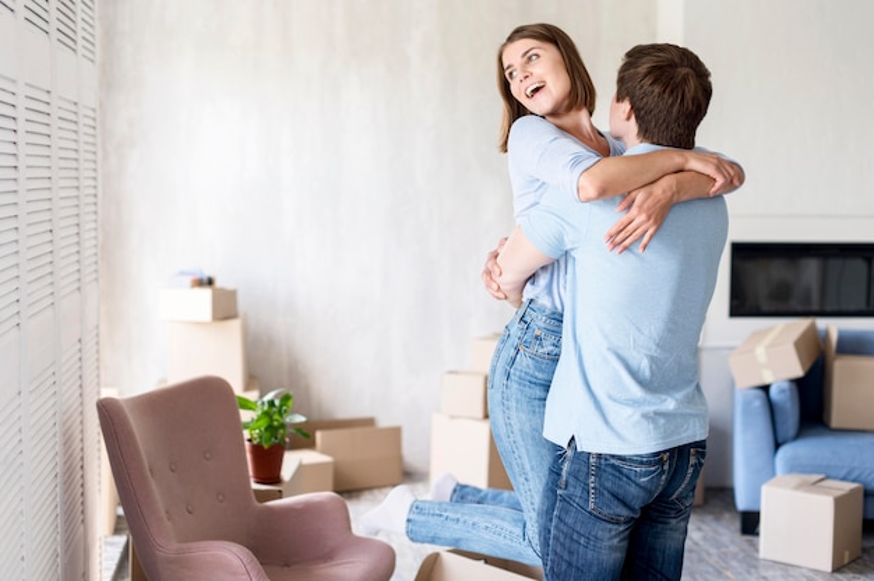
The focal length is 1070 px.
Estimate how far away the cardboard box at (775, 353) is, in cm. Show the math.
Endpoints: (728, 366), (821, 343)
True span ≈ 39.7 cm
Span in pixels = √((821 − 728)² + (366 − 343)²) = 96 px
Distance from the camera = focal length × true span / span in pixels = 1070 × 39.7 / 96 = 442.5 cm
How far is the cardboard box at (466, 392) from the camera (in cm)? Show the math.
Endpoints: (463, 371), (463, 418)
True span ≈ 21.1 cm
Span in pixels = 418 − 371 = 47 px
Distance from the camera = focal length × true span / span in pixels = 1070 × 21.1 / 47 = 480.4 cm
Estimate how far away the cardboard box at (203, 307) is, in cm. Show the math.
Endpoints: (160, 307), (237, 303)
True span ≈ 32.6 cm
Span in pixels = √((237 − 160)² + (307 − 303)²) = 77 px
Distance from the camera = focal length × true span / span in pixels = 1070 × 32.6 / 77 = 453.0 cm
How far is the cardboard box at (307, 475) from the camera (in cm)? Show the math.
Endpoints: (282, 472), (333, 472)
True span ≈ 22.8 cm
Span in pixels = 333 − 282 = 51 px
Distance from the camera = focal length × true span / span in pixels = 1070 × 22.8 / 51 = 478.4 cm
